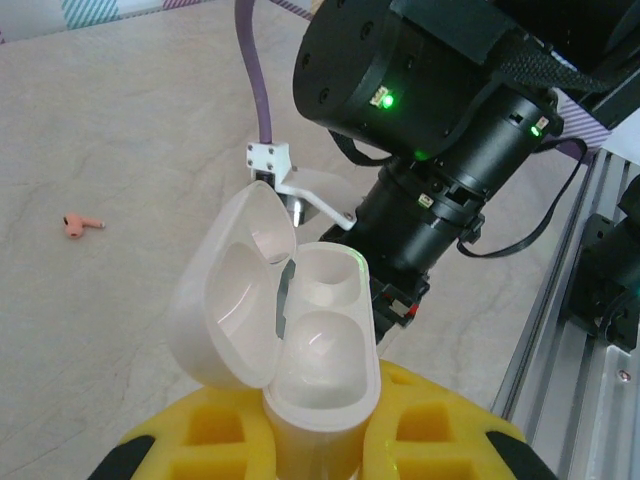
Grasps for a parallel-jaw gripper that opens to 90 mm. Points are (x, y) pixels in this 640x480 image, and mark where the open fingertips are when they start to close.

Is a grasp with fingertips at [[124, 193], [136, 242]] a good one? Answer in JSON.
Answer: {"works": false, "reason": "misses"}

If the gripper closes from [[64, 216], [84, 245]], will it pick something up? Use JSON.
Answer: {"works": true}

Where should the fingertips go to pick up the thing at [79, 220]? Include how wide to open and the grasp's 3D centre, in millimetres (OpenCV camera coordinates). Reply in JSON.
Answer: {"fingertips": [[63, 255], [98, 206]], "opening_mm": 60, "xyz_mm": [-204, -10, 343]}

